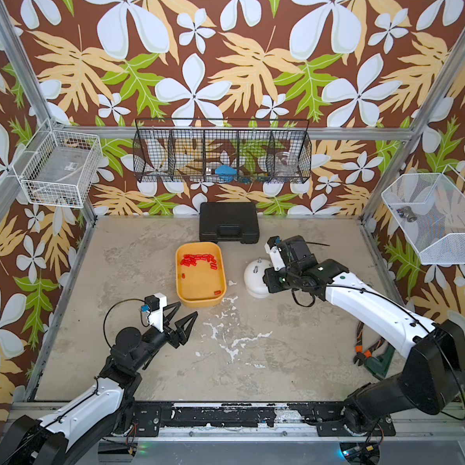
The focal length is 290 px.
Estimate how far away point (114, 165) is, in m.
1.068
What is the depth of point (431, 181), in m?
0.884
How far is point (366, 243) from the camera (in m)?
1.178
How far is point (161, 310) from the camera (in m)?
0.706
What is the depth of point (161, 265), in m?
1.077
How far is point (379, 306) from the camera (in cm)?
50.6
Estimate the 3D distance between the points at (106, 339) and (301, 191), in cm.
91.4
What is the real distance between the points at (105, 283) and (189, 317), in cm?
42.9
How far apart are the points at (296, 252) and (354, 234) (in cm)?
68.0
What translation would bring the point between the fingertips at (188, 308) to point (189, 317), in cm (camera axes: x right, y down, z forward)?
0.8, 1.3, -5.1
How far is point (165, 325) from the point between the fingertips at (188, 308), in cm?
8.9
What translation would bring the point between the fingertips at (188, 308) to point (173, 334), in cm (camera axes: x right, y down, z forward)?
-2.8, 4.5, -8.9
